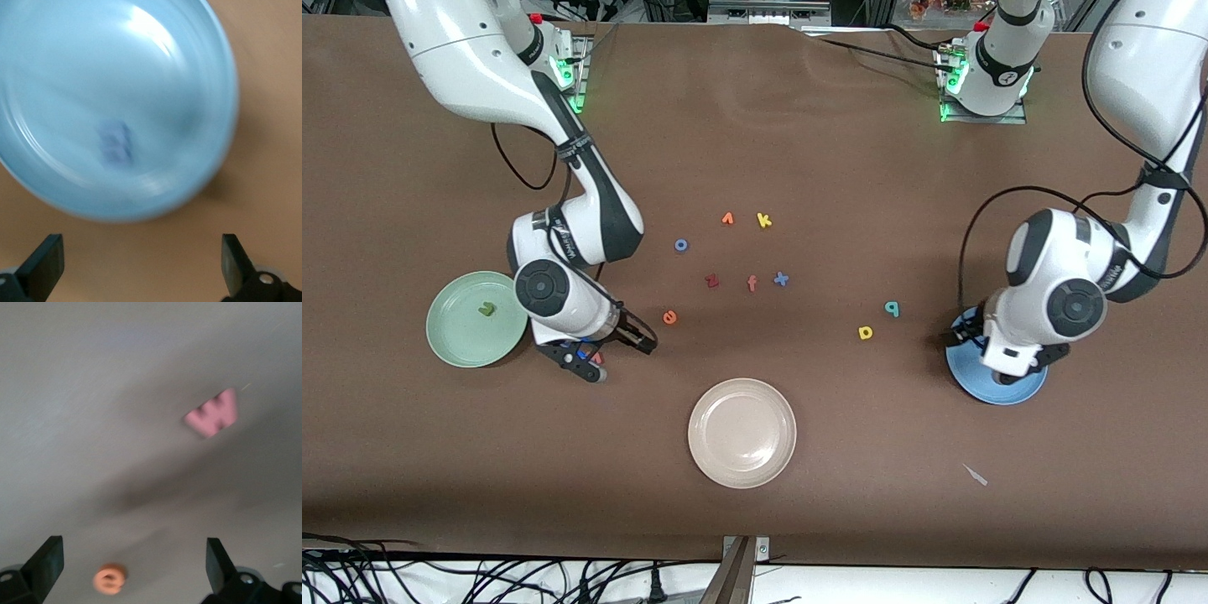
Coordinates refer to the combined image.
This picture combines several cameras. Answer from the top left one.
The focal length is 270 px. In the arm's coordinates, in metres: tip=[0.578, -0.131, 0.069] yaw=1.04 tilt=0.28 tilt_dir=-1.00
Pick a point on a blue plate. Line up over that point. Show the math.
Blue plate: at (41, 51)
Where the gripper would land: (157, 189)
Error right in the picture ≈ -0.088 m
Error up in the picture ≈ 0.109 m
Picture right, in the arm's axes = (cos(yaw), sin(yaw)) = (cos(1.04), sin(1.04)) = (0.506, 0.862)
Picture up, in the arm's axes = (-sin(yaw), cos(yaw)) = (-0.862, 0.506)
Move = error right * picture right + error up * picture up = -0.088 * (0.506, 0.862) + 0.109 * (-0.862, 0.506) = (-0.138, -0.021) m
Goal = tip + move = (0.578, -0.131) + (-0.138, -0.021) = (0.440, -0.152) m
Length of the move = sqrt((-0.138)^2 + (-0.021)^2) = 0.140 m
Lined up already (within 0.02 m)? 0.140 >= 0.02, so no
